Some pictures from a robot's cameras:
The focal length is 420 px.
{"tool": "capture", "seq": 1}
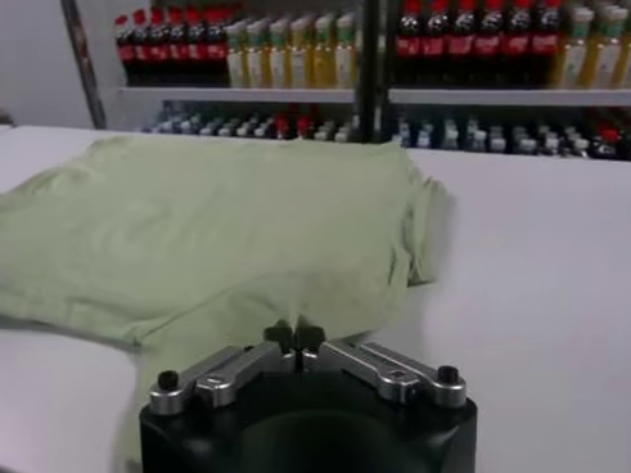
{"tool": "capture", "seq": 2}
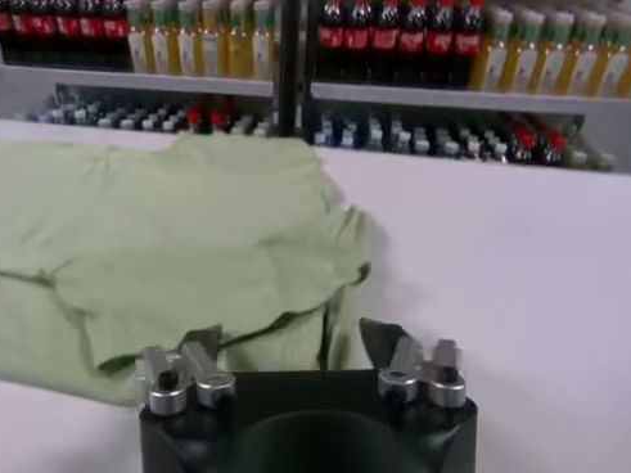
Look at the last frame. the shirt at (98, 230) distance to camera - 13.8 inches
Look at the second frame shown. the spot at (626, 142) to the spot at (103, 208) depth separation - 37.9 inches
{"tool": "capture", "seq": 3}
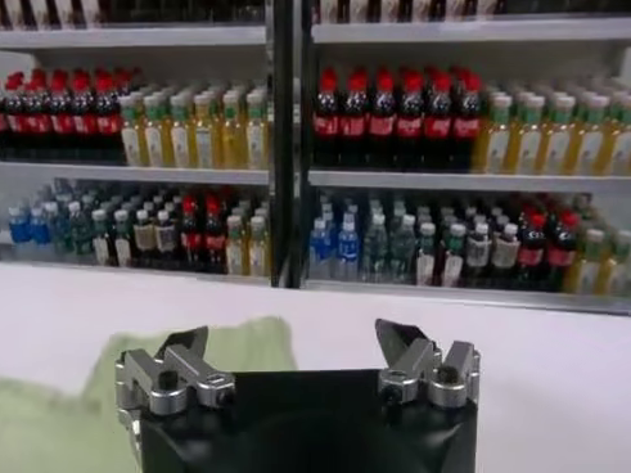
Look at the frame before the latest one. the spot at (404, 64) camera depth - 46.2 inches
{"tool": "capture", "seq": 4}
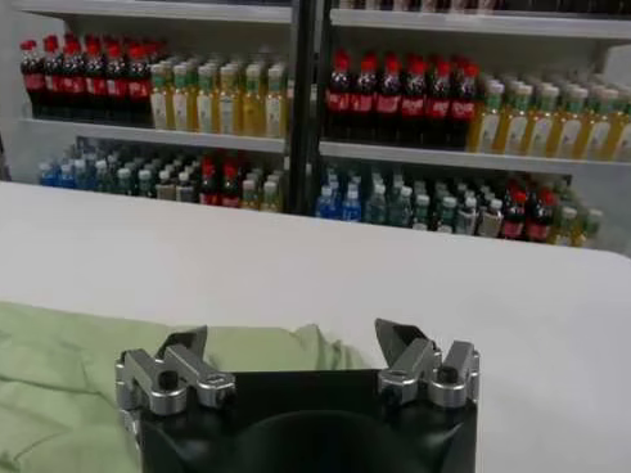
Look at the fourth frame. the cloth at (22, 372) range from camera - 12.5 inches
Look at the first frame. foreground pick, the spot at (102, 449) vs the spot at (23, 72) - the spot at (102, 449)
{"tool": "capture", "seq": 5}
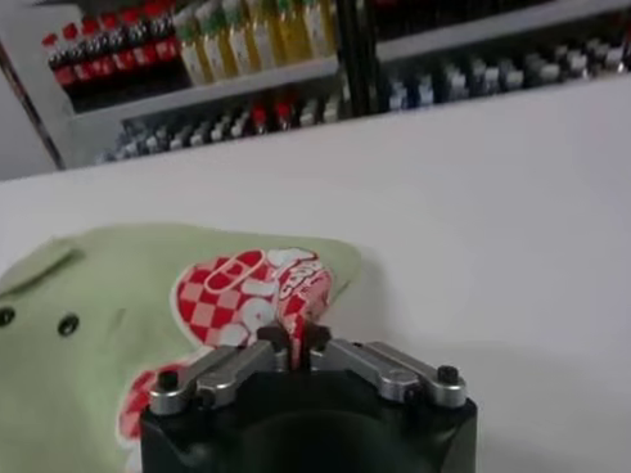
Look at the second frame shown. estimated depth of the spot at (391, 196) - 17.5 inches
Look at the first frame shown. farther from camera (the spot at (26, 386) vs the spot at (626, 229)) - the spot at (626, 229)
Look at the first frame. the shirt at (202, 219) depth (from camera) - 19.7 inches
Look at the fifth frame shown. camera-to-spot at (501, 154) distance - 14.6 inches
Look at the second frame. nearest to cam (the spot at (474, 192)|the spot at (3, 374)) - the spot at (3, 374)
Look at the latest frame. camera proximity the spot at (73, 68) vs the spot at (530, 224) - the spot at (530, 224)
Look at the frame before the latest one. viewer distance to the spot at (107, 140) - 60.4 inches
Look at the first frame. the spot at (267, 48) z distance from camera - 54.7 inches
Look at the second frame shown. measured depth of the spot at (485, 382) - 9.9 inches
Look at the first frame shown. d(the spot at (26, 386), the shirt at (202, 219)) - 10.0 inches
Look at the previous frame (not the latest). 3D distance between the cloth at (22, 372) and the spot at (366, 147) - 42.9 inches
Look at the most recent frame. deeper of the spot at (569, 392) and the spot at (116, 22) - the spot at (116, 22)
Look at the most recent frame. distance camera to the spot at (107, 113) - 49.7 inches
